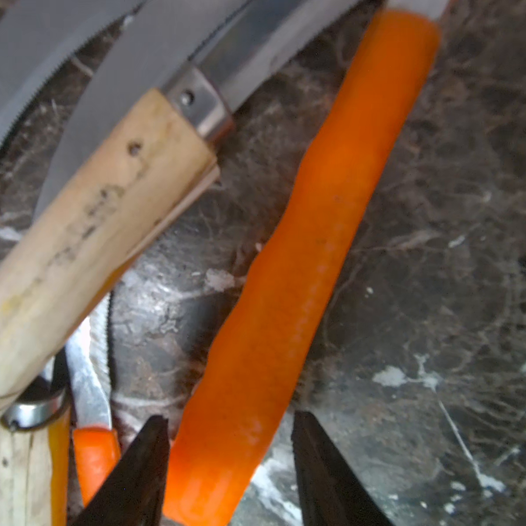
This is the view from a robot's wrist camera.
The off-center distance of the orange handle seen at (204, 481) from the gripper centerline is 0.8 cm to the left.
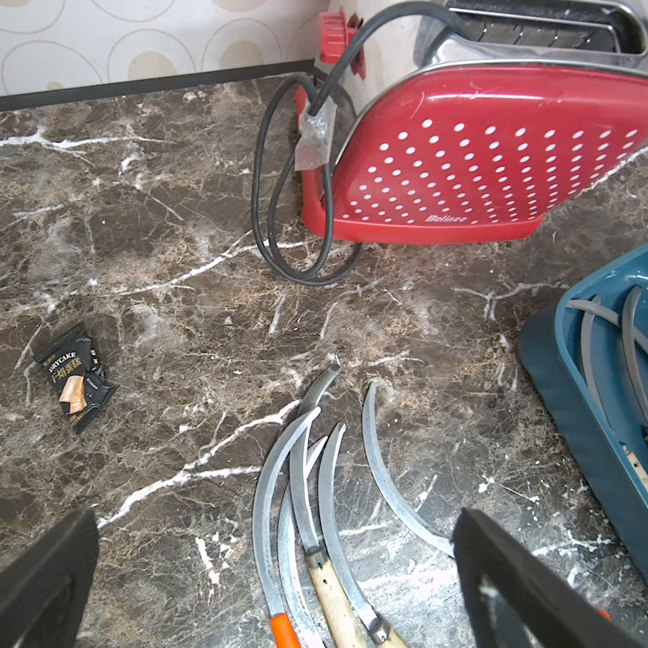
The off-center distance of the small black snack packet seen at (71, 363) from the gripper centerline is 18.3 cm to the left.
